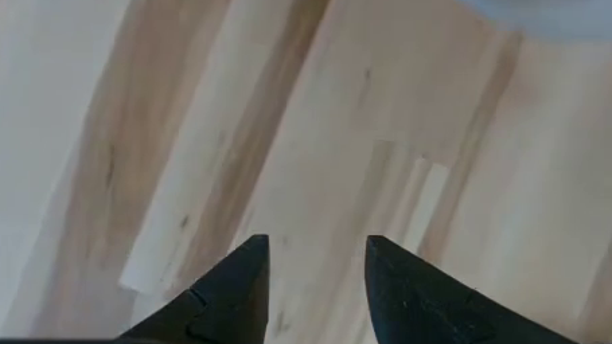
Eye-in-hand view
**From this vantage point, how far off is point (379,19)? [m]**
0.219m from the camera.

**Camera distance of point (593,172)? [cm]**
That's 23.1cm.

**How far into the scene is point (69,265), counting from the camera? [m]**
About 0.205m.

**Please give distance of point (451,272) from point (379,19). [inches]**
They're about 5.2in apart.

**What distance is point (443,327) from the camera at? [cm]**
6.7cm.

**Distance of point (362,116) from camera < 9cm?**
No.

